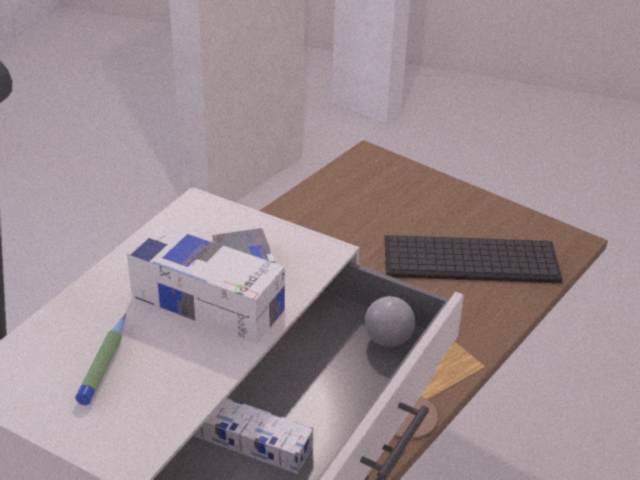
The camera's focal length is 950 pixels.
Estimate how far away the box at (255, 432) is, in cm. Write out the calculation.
True size ~ 5.4 cm
Opposite edges: (247, 455), (263, 411)
Apparent size = sqrt((263 - 247)**2 + (455 - 411)**2) = 47 px
Distance from the camera = focal length * true size / apparent size = 950 * 5.4 / 47 = 109.1 cm
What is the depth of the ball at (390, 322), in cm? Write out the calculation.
True size ~ 6.4 cm
Opposite edges: (390, 297), (390, 346)
Apparent size = 346 - 297 = 49 px
Distance from the camera = focal length * true size / apparent size = 950 * 6.4 / 49 = 124.1 cm
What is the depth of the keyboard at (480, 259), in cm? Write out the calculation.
True size ~ 35.5 cm
Opposite edges: (385, 256), (557, 262)
Apparent size = sqrt((557 - 385)**2 + (262 - 256)**2) = 172 px
Distance from the camera = focal length * true size / apparent size = 950 * 35.5 / 172 = 196.1 cm
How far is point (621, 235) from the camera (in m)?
3.56
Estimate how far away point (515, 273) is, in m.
1.94
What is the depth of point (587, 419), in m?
2.82
